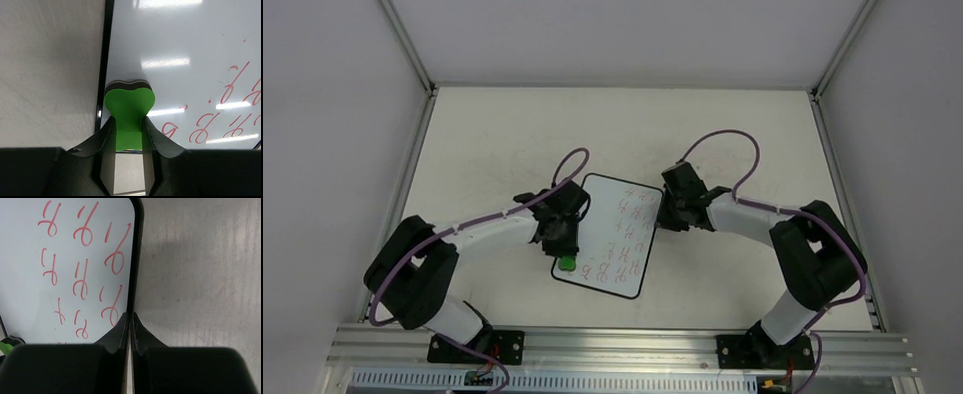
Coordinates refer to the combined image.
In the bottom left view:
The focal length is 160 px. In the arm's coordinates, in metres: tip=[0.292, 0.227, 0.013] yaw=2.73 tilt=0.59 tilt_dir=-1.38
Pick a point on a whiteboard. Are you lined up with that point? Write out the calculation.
Whiteboard: pixel (25, 279)
Going straight down, the gripper lands at: (130, 313)
Error right in the image ≈ -0.143 m
Error up in the image ≈ 0.016 m
Image right, in the arm's axes = (cos(yaw), sin(yaw)) = (cos(2.73), sin(2.73)) = (-0.916, 0.400)
Image up, in the arm's axes = (-sin(yaw), cos(yaw)) = (-0.400, -0.916)
Move = error right * image right + error up * image up = -0.143 * (-0.916, 0.400) + 0.016 * (-0.400, -0.916) = (0.125, -0.072) m
Target = tip + move = (0.292, 0.227) + (0.125, -0.072) = (0.417, 0.155) m
Distance to move = sqrt(0.125^2 + (-0.072)^2) = 0.144 m
Lined up (within 0.02 m)? 0.144 >= 0.02, so no
